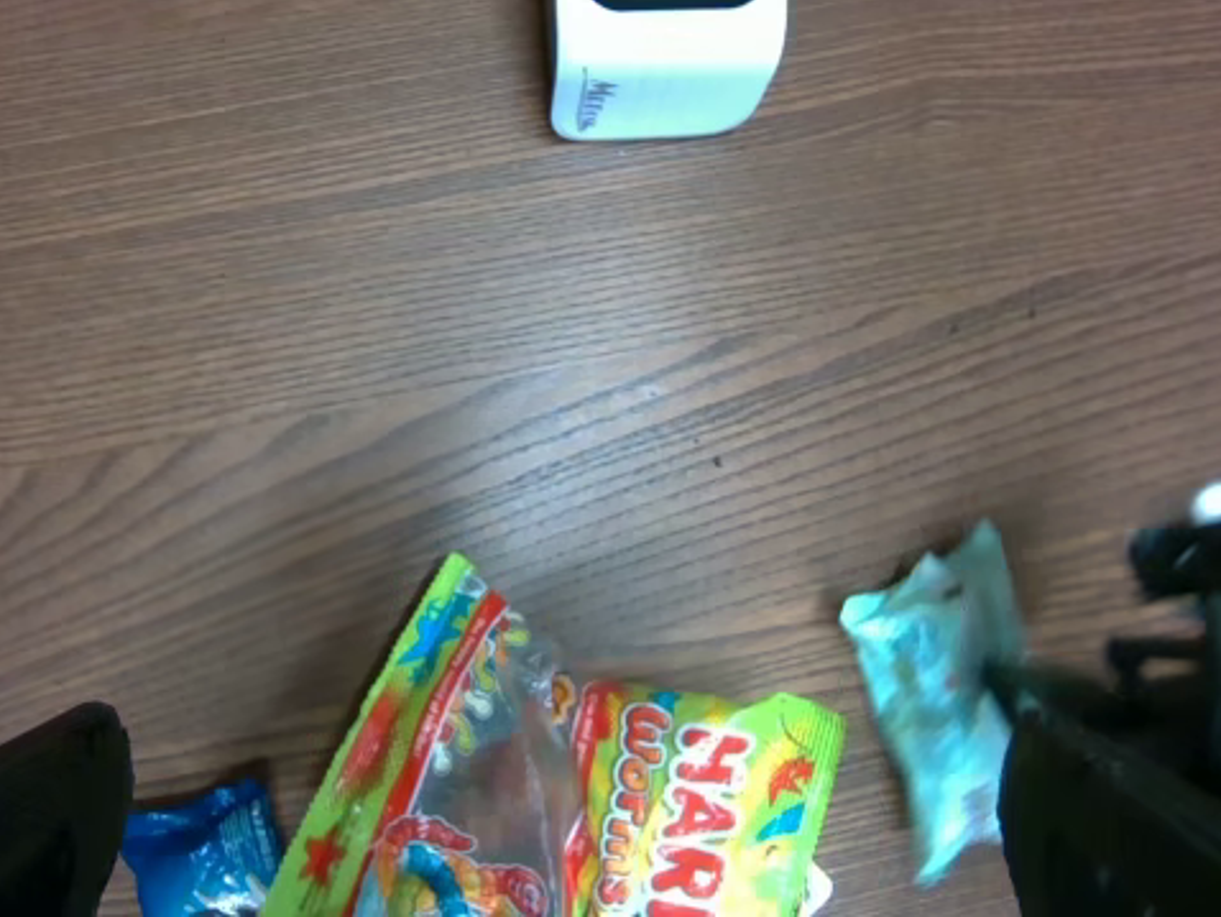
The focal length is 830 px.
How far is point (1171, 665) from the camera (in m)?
0.32
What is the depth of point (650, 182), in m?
0.36
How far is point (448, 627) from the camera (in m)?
0.33
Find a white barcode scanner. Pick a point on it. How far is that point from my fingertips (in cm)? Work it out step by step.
Where the fingertips would meet: at (546, 753), depth ~ 9.5 cm
White barcode scanner: at (662, 60), depth ~ 31.1 cm
Ahead = object depth - fingertip depth = 31.1 - 9.5 = 21.6 cm
Right of the fingertips ~ 4.2 cm
Down from the fingertips ~ -18.4 cm
Total distance = sqrt(ahead**2 + right**2 + down**2) = sqrt(21.6**2 + 4.2**2 + (-18.4)**2) = 28.7 cm
